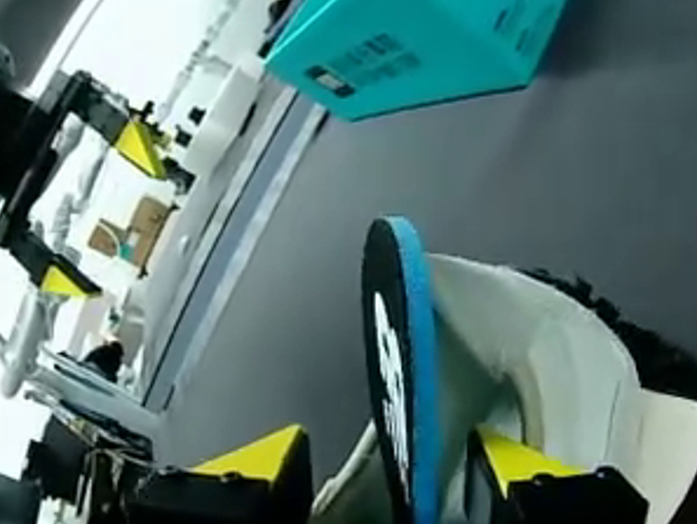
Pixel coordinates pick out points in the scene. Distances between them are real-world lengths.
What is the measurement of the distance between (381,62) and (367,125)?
16.1cm

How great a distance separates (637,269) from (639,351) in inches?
1.54

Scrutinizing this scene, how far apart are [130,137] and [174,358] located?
3.263ft

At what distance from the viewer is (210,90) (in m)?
3.831

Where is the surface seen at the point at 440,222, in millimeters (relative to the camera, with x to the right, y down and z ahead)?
(65, -29, 348)

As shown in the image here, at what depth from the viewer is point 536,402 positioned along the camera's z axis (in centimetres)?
10.6

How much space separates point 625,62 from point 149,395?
1.244 metres

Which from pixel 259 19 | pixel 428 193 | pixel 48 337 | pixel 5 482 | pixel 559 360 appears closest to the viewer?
pixel 559 360

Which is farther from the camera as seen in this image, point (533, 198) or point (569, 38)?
point (569, 38)

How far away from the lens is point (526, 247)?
0.259 m

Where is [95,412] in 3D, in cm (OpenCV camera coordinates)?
(-113.9, 66.7, 192.4)

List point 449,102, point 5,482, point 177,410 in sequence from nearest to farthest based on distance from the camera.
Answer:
point 449,102, point 177,410, point 5,482

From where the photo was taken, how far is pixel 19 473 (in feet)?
13.798

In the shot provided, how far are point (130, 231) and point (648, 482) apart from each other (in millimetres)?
4534

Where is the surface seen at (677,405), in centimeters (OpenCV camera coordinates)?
(10.5, 4.7, 12.9)

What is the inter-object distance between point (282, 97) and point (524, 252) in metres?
1.174

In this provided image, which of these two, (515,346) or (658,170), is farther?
(658,170)

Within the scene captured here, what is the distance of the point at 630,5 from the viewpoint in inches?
10.02

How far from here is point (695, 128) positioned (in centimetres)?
18.5

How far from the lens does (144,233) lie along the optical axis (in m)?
4.204

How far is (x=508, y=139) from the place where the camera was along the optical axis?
31.6 cm

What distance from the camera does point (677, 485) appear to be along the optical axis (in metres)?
0.124

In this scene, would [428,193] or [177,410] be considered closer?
[428,193]
